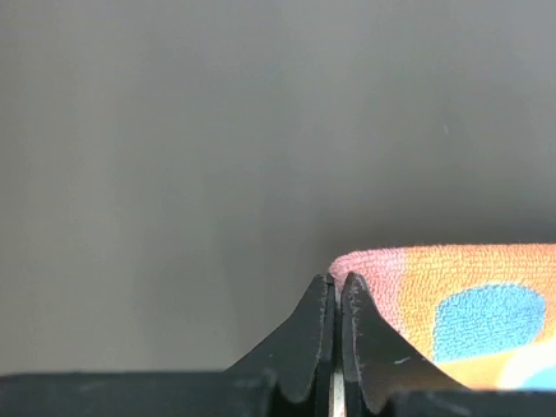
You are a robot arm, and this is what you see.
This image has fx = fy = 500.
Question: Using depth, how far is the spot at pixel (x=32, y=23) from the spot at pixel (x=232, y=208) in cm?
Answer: approx. 10.8 cm

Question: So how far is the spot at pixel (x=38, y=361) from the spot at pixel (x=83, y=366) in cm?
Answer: approx. 1.6 cm

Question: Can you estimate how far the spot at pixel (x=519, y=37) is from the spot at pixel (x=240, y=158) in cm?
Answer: approx. 15.2 cm

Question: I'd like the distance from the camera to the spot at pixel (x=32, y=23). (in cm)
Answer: approx. 21.3 cm

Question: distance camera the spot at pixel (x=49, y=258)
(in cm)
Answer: approx. 20.2 cm

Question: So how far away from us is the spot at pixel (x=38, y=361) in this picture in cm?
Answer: approx. 19.7 cm

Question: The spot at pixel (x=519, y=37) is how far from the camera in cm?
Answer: approx. 23.8 cm

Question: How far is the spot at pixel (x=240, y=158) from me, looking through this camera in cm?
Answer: approx. 21.5 cm

